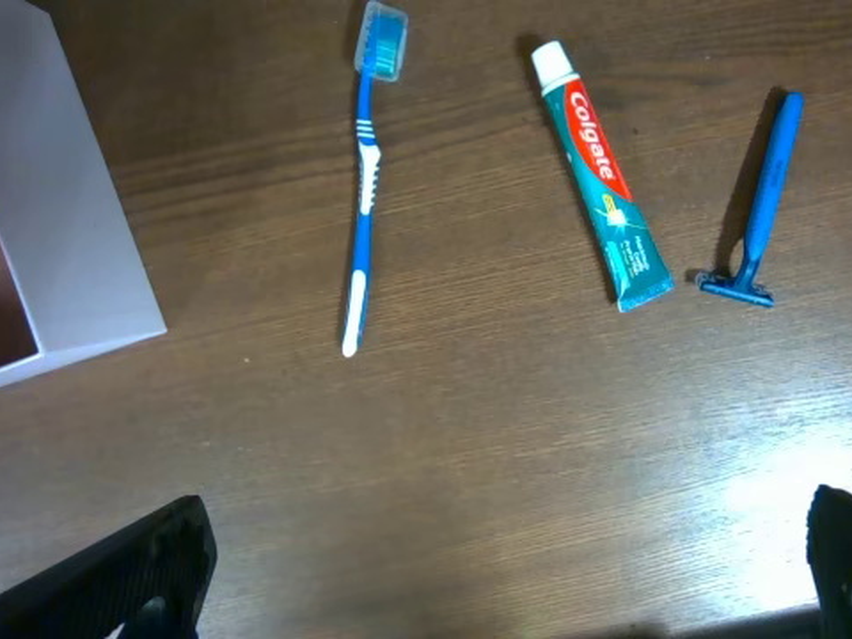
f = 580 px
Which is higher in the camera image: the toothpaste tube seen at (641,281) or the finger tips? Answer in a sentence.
The toothpaste tube seen at (641,281) is higher in the camera image.

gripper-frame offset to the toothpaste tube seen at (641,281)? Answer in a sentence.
The gripper should go 82 mm right, 42 mm down and 224 mm forward.

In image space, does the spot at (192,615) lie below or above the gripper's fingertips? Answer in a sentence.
In the picture, the spot at (192,615) is below the gripper's fingertips.

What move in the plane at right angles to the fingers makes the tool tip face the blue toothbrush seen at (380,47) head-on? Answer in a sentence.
It needs 60 mm left and 76 mm up.

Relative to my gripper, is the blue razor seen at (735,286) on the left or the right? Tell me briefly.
Confirmed: right.

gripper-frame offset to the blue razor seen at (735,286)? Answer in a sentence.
In gripper coordinates, the offset from the fingertips to the blue razor seen at (735,286) is 133 mm right, 44 mm down and 222 mm forward.

